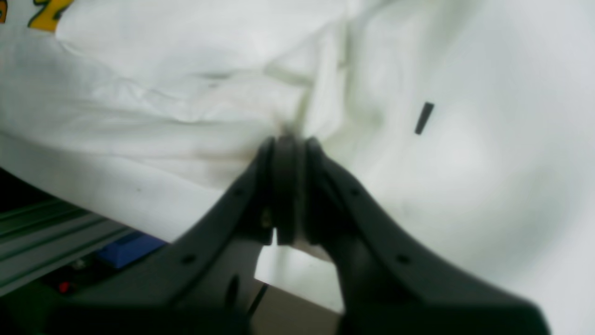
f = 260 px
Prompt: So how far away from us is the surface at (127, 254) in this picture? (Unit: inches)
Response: about 15.5 inches

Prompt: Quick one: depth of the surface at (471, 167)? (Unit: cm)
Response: about 18.0 centimetres

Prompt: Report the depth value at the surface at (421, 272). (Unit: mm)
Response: about 54 millimetres

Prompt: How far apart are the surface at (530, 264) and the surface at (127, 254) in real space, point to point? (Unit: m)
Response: about 0.488 metres

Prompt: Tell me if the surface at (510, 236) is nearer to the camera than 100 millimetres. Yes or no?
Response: no

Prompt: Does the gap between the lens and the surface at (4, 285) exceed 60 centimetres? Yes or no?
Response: no

